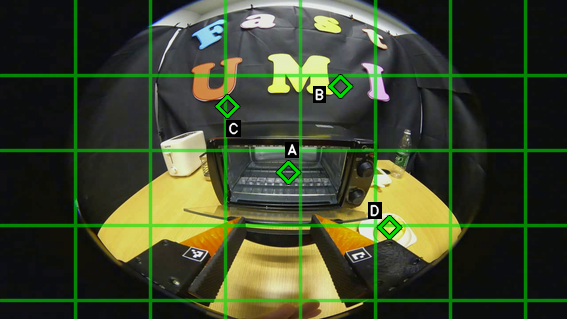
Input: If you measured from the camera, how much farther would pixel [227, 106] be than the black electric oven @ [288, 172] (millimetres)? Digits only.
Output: 203
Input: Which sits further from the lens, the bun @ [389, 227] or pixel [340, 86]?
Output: pixel [340, 86]
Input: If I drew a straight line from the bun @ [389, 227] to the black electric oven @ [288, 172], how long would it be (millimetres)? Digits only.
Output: 315
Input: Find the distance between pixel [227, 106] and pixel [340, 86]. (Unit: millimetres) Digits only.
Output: 578
